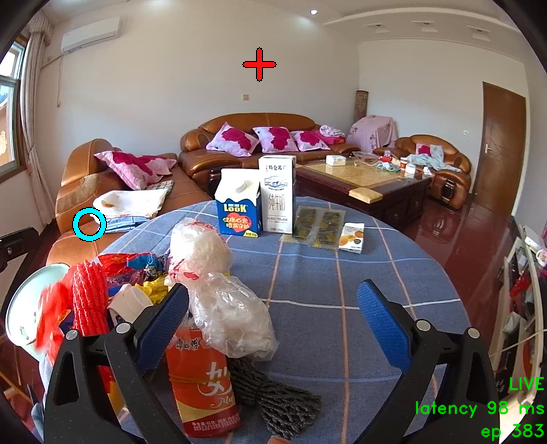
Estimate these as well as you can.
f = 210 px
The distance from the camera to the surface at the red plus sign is 94.4 in.
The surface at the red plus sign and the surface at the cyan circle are 114.1 in apart.
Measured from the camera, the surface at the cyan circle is 32.9 in away.
